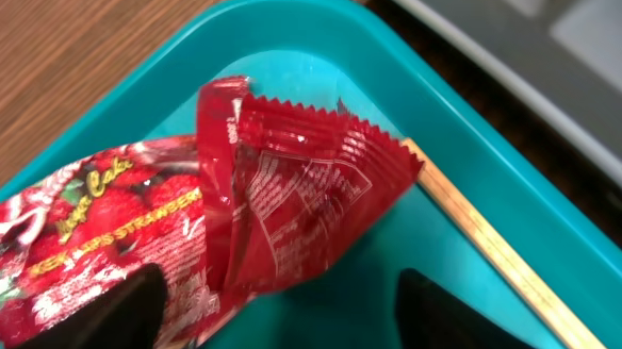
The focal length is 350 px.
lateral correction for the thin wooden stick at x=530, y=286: Right by 7.0 centimetres
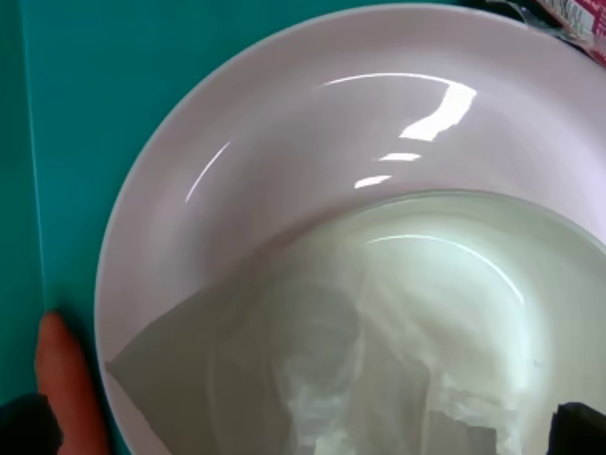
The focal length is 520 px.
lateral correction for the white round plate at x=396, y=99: Right by 2.9 centimetres
